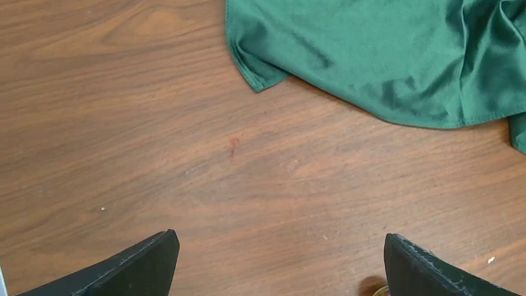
Left or right: where is the cloth seen at 431,42 relative to the jaws? Answer: Right, judging by the image.
How far past the fingertips, in the pointing direction, is the cloth seen at 431,42 (centimeters)? Answer: Approximately 26.6cm.
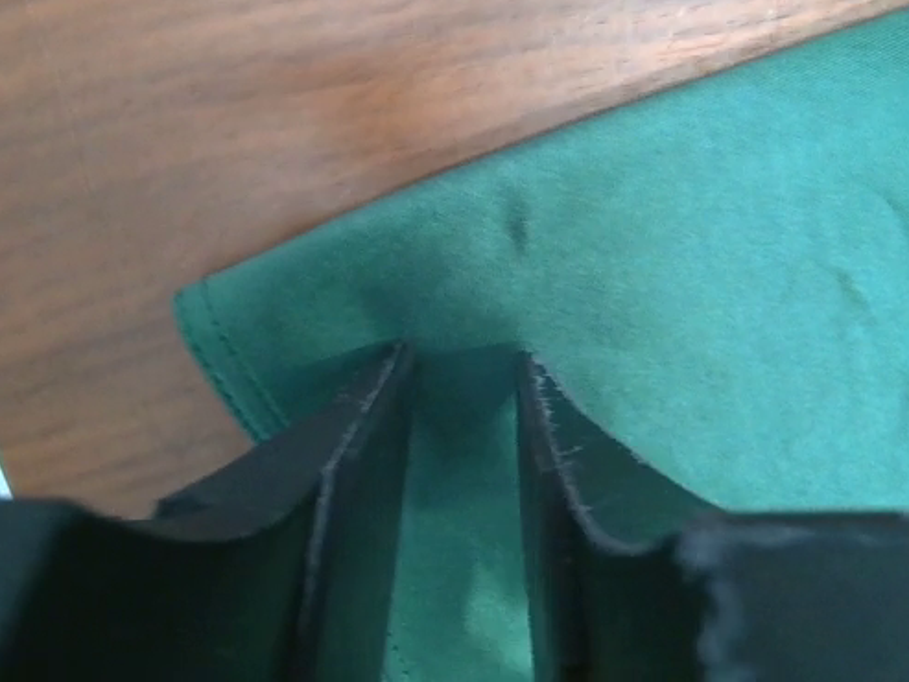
Left or right: where is the cloth seen at 795,268 relative to the jaws? Answer: Right, judging by the image.
How far past the fingertips, in the pointing direction, is the cloth seen at 795,268 (centimeters)? Answer: Approximately 2.2cm.
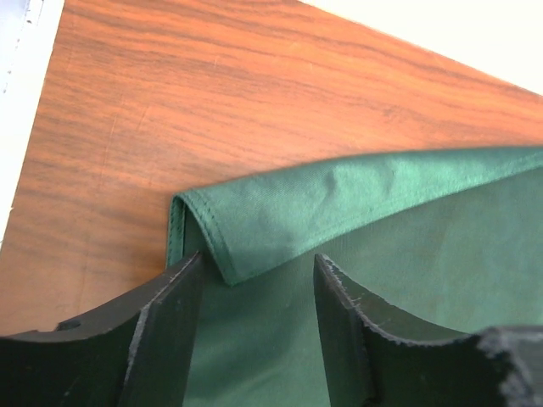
Left or right: where is the cloth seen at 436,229 relative to the jaws? Answer: Right, judging by the image.
How far past the fingertips, in the pointing direction, is the cloth (centimeters)? Answer: Approximately 3.7cm.
